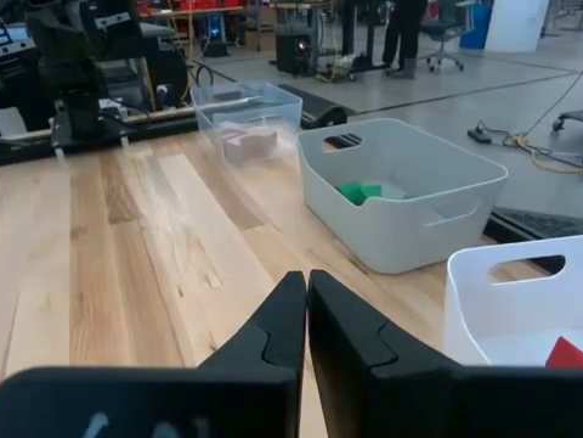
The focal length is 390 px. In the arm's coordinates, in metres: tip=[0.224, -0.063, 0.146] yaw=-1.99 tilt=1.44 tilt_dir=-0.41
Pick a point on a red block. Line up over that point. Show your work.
Red block: at (567, 357)
Where the gripper would land: below the image
Error right in the image ≈ 0.162 m
Error up in the image ≈ 0.080 m
Image right, in the arm's axes = (cos(yaw), sin(yaw)) = (cos(-1.99), sin(-1.99)) = (-0.407, -0.913)
Image up, in the arm's axes = (-sin(yaw), cos(yaw)) = (0.913, -0.407)
Move = error right * image right + error up * image up = 0.162 * (-0.407, -0.913) + 0.080 * (0.913, -0.407) = (0.007, -0.180) m
New position = tip + move = (0.224, -0.063) + (0.007, -0.180) = (0.231, -0.243) m
Length of the move = sqrt(0.007^2 + (-0.180)^2) = 0.180 m
Lined up before moving (within 0.02 m)? 0.180 >= 0.02, so no
